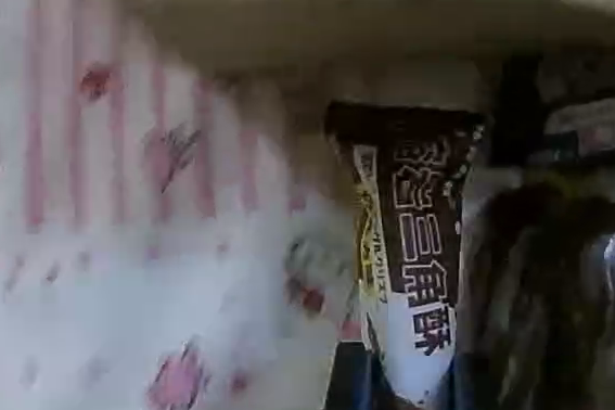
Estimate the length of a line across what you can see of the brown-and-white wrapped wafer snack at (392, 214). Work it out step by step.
Physical size ≈ 4.6 cm
Edges: (375, 351), (406, 108)
Apparent size = √((406 − 375)² + (351 − 108)²) = 245 px
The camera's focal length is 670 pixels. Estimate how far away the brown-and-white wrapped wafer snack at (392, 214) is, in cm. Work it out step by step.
Distance from the camera = focal length × physical size ÷ apparent size = 670 × 4.6 ÷ 245 = 12.6 cm
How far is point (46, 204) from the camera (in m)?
0.13
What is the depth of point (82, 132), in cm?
13.5
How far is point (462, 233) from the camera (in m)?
0.12
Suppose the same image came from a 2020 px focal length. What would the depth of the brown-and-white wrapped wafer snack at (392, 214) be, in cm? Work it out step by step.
Distance from the camera = focal length × physical size ÷ apparent size = 2020 × 4.6 ÷ 245 = 37.9 cm
